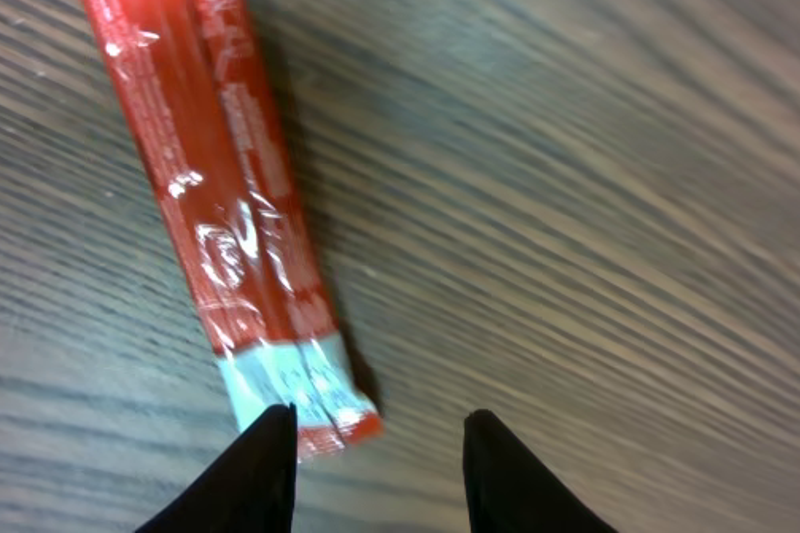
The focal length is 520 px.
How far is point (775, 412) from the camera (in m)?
0.14
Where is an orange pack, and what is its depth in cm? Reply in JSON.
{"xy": [164, 5], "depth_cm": 9.7}
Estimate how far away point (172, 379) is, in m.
0.12
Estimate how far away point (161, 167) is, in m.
0.10
